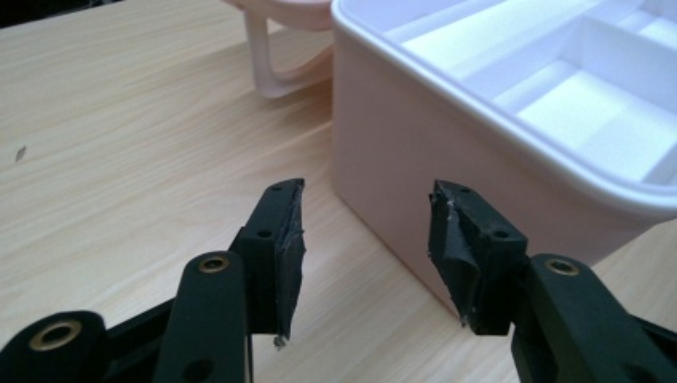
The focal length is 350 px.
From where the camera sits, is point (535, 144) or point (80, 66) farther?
point (80, 66)

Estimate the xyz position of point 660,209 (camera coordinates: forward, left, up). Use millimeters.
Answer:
(89, -84, -5)

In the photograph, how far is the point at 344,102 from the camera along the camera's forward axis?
0.598 feet

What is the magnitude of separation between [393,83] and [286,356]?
150 mm

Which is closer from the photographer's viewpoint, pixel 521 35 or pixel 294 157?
pixel 521 35

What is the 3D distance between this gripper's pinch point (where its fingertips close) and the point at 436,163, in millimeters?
52

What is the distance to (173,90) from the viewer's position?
32.2 centimetres

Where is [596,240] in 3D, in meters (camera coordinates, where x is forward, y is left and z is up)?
(0.107, -0.080, -0.015)

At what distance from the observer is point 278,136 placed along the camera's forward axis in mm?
290

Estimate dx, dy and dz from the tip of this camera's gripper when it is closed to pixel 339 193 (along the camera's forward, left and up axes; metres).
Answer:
(0.133, 0.009, 0.006)

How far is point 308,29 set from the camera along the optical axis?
19.3cm

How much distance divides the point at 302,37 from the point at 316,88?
97 mm

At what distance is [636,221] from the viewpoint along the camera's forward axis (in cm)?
9.5

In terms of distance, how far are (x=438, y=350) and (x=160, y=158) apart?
23.8cm

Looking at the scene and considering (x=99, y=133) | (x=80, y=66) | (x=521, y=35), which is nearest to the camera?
(x=521, y=35)

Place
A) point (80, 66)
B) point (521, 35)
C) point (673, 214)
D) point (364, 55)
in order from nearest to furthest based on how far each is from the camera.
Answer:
point (673, 214)
point (364, 55)
point (521, 35)
point (80, 66)

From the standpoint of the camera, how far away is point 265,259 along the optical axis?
7.4cm

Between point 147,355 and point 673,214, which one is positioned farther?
point 673,214

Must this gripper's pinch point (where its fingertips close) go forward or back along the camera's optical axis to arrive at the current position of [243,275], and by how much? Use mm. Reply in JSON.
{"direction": "back", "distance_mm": 46}

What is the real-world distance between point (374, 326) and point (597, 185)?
140 mm

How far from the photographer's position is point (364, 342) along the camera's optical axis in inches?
7.60

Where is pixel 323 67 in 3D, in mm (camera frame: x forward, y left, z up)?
(299, 13, 107)

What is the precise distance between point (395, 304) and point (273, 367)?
77mm

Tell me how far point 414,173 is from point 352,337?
0.10m

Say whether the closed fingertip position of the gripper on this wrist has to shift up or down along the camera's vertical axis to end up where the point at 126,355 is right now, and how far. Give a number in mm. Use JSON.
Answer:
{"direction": "down", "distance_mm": 22}

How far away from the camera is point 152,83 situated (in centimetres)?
32.6

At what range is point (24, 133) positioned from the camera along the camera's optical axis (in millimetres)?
278
